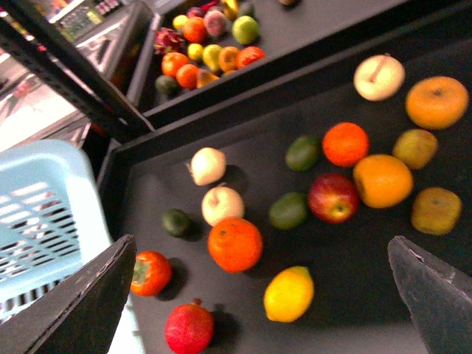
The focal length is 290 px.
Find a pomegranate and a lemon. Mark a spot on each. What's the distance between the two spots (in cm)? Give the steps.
Pomegranate: pixel (189, 328), depth: about 45.9 cm
Lemon: pixel (288, 293), depth: about 42.9 cm
Gap in the image plane: about 16.5 cm
Depth gap = 45.9 - 42.9 = 3.0 cm
Total distance = sqrt(gap in the image plane^2 + depth gap^2) = sqrt(16.5^2 + 3.0^2) = 16.8 cm
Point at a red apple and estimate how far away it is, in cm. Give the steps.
Pixel: (332, 197)
Edges: (307, 198), (358, 198)
Size in pixels = 358 - 307 = 51 px
True size: about 8.0 cm
Distance = focal length * true size / size in pixels = 290 * 8.0 / 51 = 45.5 cm
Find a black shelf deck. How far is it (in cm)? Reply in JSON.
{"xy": [355, 310], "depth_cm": 42.5}
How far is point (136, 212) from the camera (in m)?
0.784
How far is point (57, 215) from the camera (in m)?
0.291
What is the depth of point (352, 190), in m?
0.471
